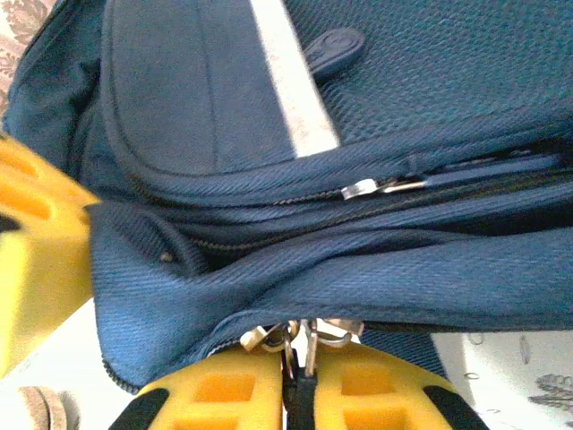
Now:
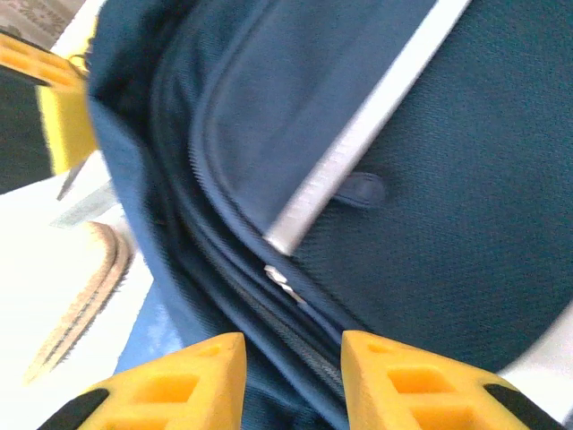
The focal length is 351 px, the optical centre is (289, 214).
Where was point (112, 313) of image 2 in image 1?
out of view
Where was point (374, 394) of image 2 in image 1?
on the gripper
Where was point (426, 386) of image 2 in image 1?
on the gripper
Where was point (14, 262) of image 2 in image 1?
out of view
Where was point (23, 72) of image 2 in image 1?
out of view
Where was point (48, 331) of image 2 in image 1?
out of view
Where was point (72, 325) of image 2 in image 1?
out of view
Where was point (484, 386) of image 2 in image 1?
on the gripper
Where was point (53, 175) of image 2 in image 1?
out of view
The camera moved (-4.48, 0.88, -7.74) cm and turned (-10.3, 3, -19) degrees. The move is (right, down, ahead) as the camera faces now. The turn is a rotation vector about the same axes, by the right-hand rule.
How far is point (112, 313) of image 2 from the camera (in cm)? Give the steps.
Match in image 1: out of view, so can't triangulate
Depth by eye ≈ 30.2 cm
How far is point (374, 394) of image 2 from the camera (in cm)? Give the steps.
Match in image 1: it moves with the camera, so can't triangulate
Depth by eye ≈ 6.1 cm
